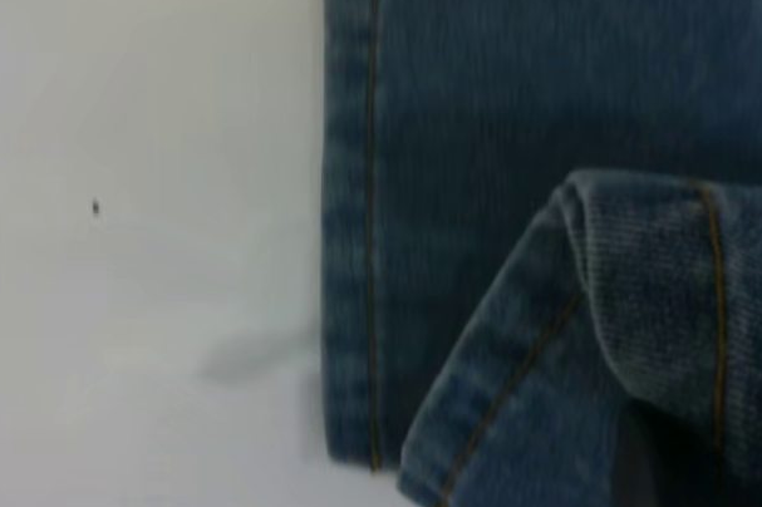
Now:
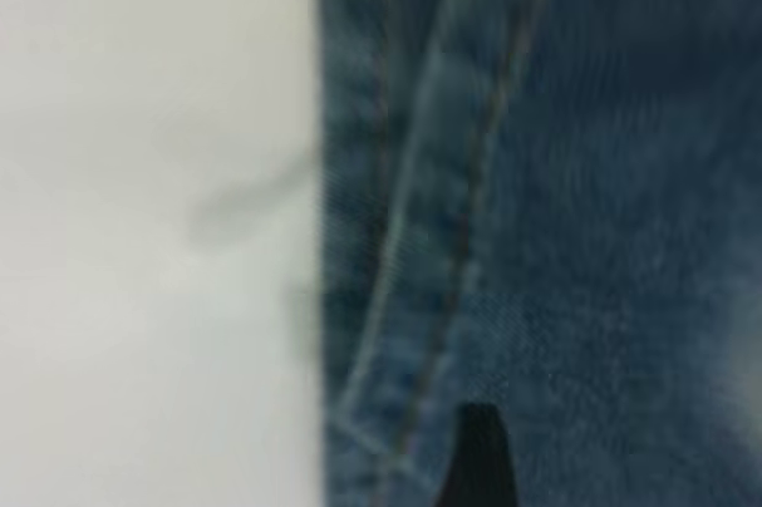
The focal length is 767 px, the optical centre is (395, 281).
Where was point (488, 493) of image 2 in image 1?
on the gripper
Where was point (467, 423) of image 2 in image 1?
on the gripper
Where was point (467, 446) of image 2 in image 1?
on the gripper
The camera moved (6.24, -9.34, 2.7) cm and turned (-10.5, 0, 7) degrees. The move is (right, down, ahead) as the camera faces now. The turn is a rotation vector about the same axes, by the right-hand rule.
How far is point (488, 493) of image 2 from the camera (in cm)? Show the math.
Match in image 1: it moves with the camera, so can't triangulate
Depth ≈ 9.7 cm
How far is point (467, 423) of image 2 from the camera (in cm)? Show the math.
Match in image 1: it moves with the camera, so can't triangulate
Depth ≈ 11.7 cm
